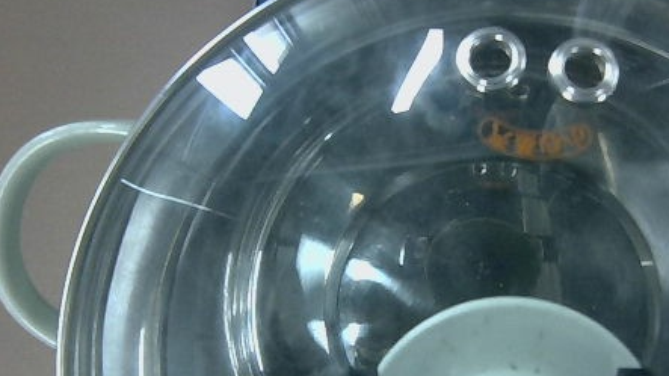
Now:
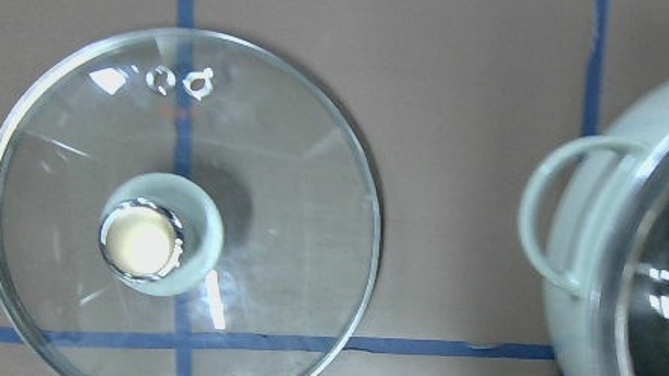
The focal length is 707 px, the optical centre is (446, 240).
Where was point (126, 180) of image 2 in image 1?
out of view
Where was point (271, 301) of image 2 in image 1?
out of view
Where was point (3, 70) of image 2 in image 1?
out of view
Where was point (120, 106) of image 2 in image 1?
out of view
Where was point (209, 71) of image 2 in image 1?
out of view
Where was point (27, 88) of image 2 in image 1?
out of view
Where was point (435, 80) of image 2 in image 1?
[66, 55]
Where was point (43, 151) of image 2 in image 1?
out of view
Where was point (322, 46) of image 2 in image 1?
out of view
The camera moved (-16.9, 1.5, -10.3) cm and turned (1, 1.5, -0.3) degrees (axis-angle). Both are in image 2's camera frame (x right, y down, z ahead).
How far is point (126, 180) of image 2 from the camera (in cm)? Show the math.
Match in image 1: out of view, so can't triangulate
Depth ≈ 41.9 cm
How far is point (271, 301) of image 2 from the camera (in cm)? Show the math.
Match in image 1: out of view, so can't triangulate
Depth ≈ 42.8 cm
